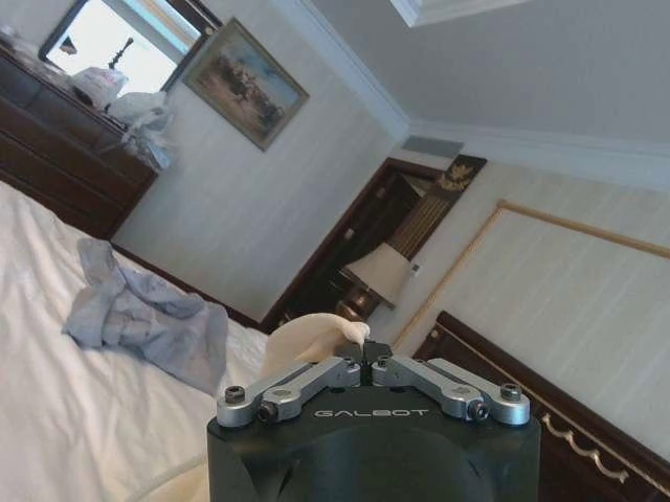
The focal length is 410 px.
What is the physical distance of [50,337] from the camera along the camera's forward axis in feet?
2.581

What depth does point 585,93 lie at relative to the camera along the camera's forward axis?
2.100m

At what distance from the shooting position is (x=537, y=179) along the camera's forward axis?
2551mm

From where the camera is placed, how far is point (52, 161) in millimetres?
2416

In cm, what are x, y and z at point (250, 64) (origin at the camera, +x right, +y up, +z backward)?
(-66.1, 146.7, -313.6)

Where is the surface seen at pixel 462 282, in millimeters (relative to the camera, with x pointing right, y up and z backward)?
(765, -164, -2527)

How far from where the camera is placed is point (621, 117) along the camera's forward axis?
2.083 metres

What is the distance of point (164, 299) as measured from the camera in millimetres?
1082

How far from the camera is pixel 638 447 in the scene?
1.517 meters

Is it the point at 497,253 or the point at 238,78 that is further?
the point at 238,78

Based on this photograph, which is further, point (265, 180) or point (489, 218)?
point (265, 180)

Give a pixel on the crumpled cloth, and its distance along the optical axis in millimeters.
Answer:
(147, 319), 946 millimeters

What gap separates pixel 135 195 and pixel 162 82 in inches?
34.34

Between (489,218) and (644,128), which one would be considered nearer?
(644,128)

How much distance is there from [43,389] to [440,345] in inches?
79.04

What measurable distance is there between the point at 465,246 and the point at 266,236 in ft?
5.820

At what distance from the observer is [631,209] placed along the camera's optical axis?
2.046 meters

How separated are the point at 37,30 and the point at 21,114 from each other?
2.142ft
